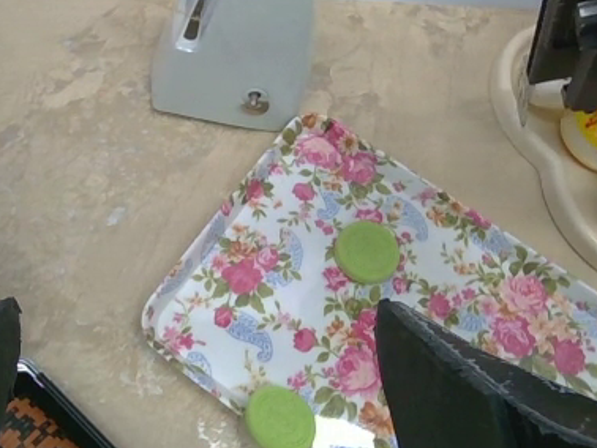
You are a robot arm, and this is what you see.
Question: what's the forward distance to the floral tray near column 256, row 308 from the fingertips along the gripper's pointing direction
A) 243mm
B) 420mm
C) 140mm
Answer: C) 140mm

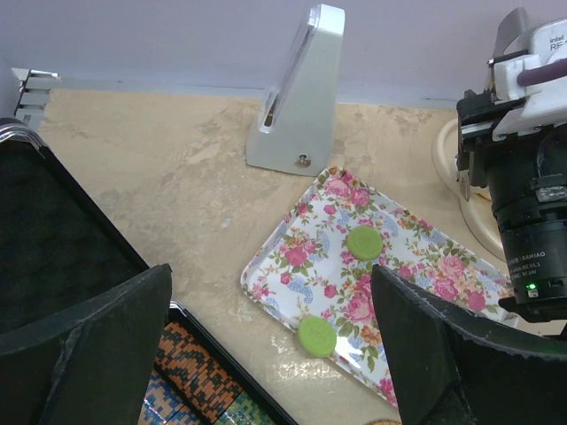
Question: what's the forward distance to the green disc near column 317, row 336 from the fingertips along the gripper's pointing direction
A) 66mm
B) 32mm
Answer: A) 66mm

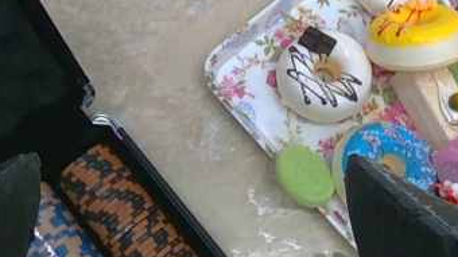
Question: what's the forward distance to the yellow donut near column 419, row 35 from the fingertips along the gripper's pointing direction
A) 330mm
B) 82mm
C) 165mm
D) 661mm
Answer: C) 165mm

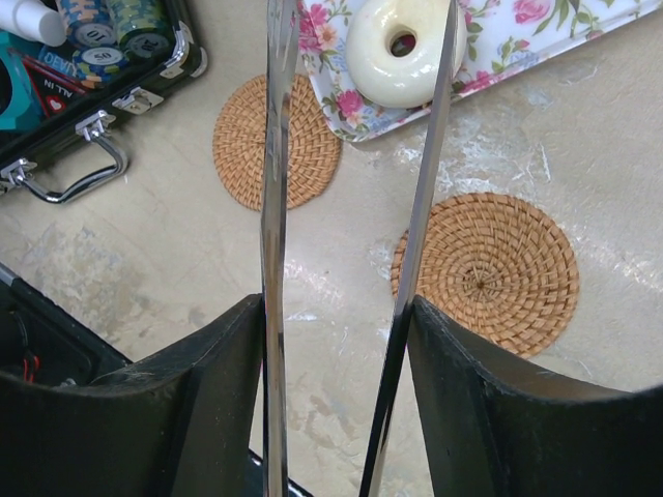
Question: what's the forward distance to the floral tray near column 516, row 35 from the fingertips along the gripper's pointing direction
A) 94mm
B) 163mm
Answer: B) 163mm

